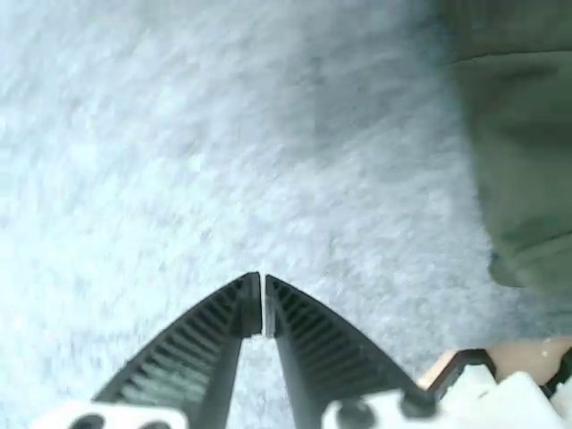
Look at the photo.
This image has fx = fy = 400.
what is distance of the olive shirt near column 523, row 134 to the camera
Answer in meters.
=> 0.170 meters
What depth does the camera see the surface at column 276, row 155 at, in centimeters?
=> 18.0 centimeters
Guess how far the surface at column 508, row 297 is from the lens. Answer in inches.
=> 7.6 inches
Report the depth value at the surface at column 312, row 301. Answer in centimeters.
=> 11.7 centimeters
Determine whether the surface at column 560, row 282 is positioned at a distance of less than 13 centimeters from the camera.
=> nope
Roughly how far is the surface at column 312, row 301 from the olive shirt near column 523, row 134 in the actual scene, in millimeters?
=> 121 millimeters
